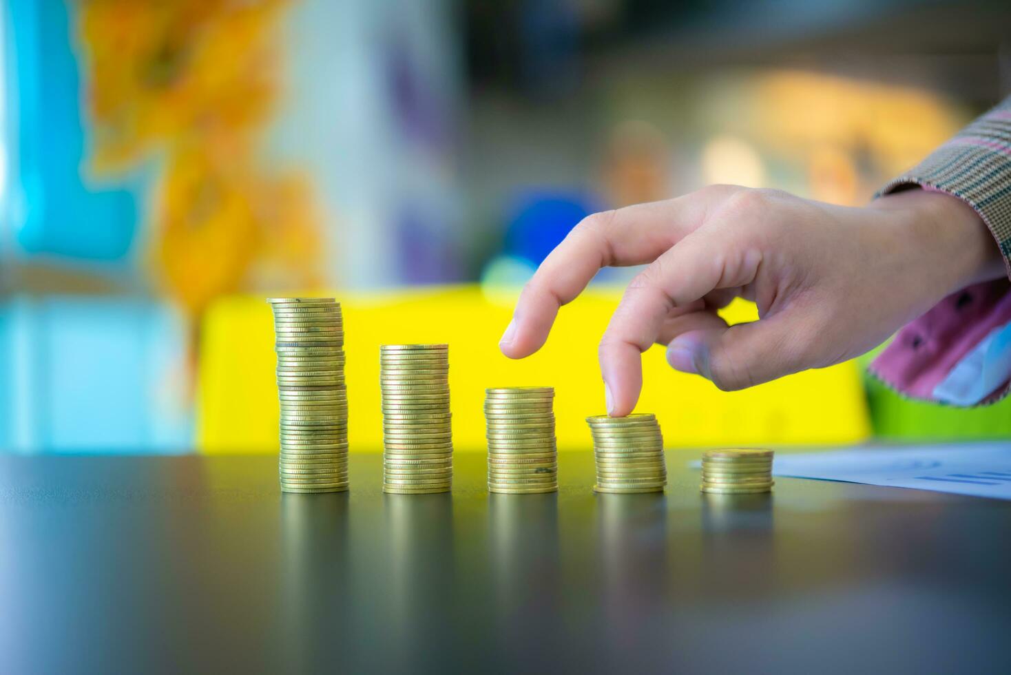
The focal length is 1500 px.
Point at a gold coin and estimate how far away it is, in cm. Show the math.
Pixel: (626, 489)
Endpoints: (593, 489), (662, 489)
Apparent size = 662 - 593 = 69 px
Physical size: about 2.1 cm
Distance from the camera = focal length * physical size / apparent size = 1500 * 2.1 / 69 = 45.7 cm
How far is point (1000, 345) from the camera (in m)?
0.572
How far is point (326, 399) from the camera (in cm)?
48.3
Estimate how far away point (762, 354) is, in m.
0.477
